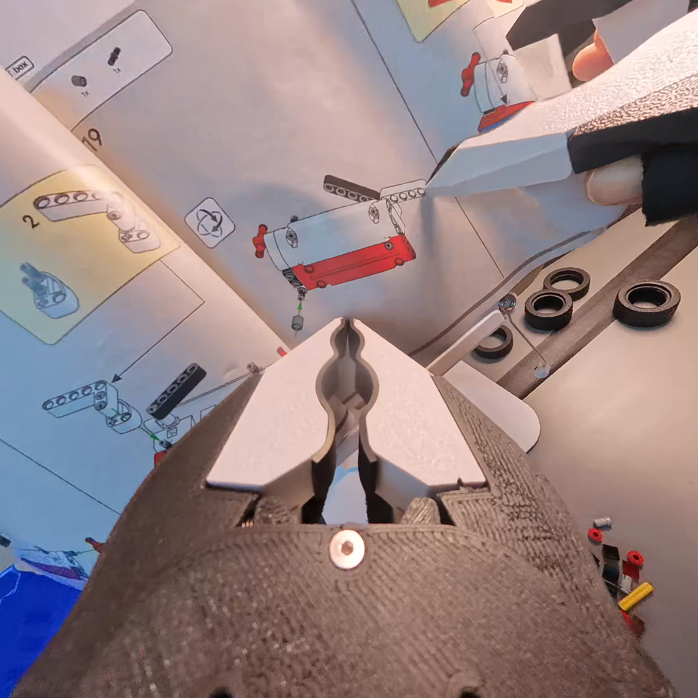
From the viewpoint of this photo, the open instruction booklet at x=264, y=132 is 12 centimeters away.
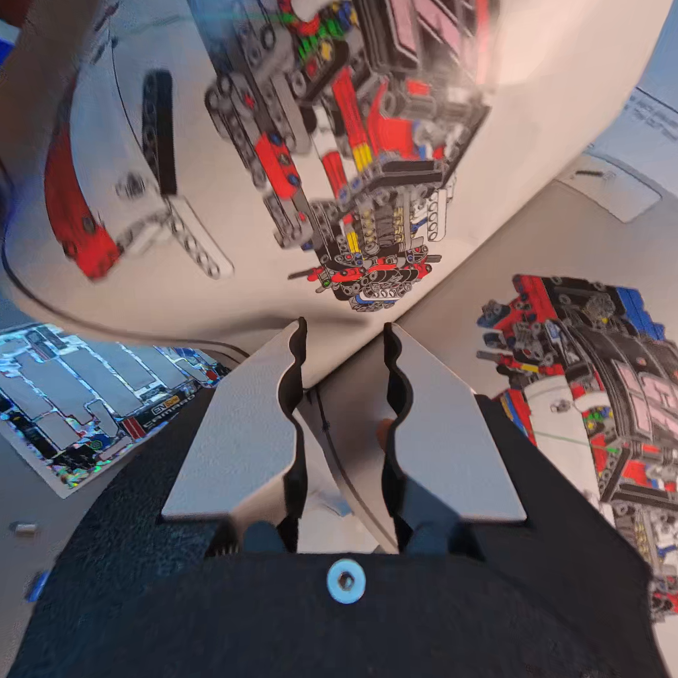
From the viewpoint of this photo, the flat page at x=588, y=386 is 13 centimeters away.
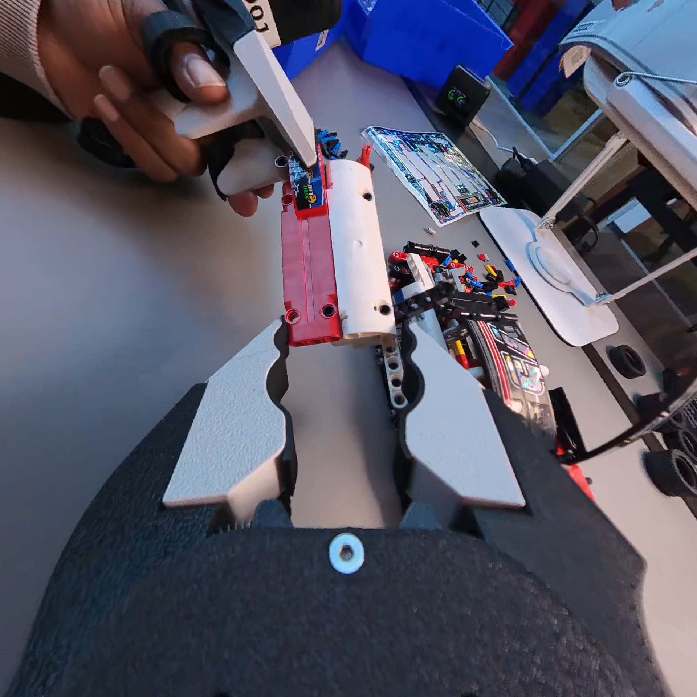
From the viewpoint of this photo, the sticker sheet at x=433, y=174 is 39 centimeters away.
